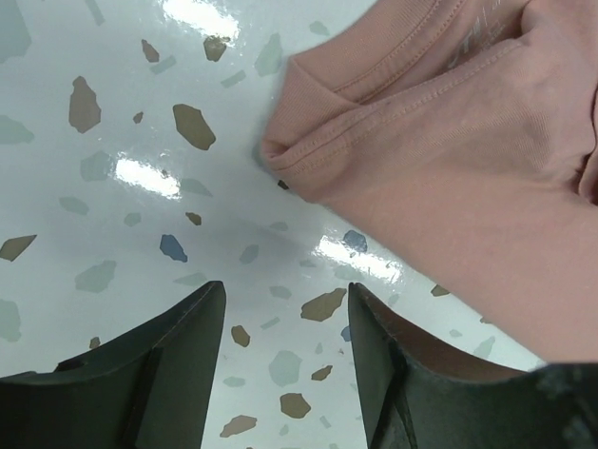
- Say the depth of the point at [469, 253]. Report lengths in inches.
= 7.6
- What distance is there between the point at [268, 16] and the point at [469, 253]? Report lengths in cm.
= 14.8
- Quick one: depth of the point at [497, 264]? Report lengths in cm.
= 19.8
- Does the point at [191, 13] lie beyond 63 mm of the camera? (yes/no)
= yes
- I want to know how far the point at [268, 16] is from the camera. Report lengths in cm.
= 14.6
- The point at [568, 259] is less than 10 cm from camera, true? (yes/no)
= no
